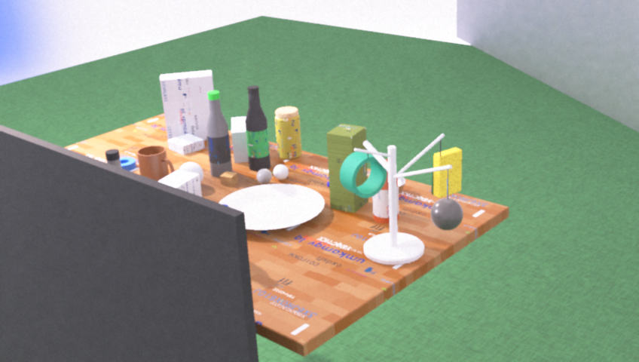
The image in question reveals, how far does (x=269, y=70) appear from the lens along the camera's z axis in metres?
6.462

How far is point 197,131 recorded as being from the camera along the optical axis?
8.340 ft

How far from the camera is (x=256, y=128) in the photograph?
2256 mm

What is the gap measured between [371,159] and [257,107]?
52.5cm

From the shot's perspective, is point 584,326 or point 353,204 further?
point 584,326

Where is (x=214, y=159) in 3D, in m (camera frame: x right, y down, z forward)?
(-0.282, -0.058, 2.256)

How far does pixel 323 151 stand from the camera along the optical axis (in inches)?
188.48

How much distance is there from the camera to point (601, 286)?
327.4 cm

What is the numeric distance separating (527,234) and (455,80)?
244.0 centimetres

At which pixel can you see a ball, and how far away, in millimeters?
(447, 214), 1611 millimeters

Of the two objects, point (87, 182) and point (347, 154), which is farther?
point (347, 154)

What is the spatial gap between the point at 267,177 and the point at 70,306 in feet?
2.050

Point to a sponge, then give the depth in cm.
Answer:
(441, 176), 184.6 cm

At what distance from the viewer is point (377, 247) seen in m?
1.824

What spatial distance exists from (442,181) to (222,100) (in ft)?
13.445

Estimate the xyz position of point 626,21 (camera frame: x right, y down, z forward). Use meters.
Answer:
(1.743, -0.905, 4.771)

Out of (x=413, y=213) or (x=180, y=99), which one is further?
(x=180, y=99)

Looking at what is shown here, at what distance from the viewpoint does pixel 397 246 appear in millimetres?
1825

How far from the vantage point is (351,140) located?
1952 millimetres
